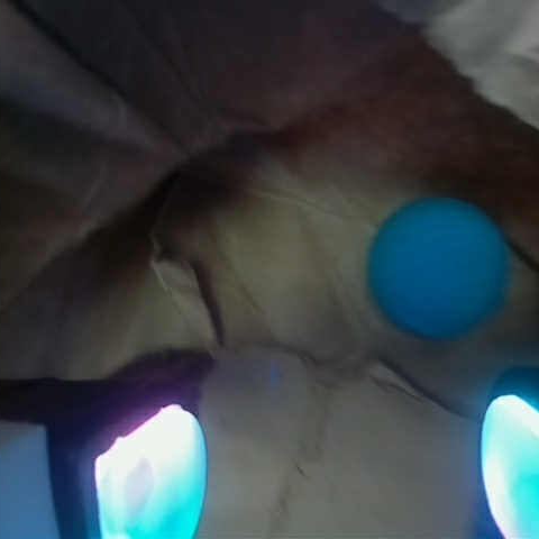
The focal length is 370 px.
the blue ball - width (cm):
4.0
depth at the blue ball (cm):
10.4
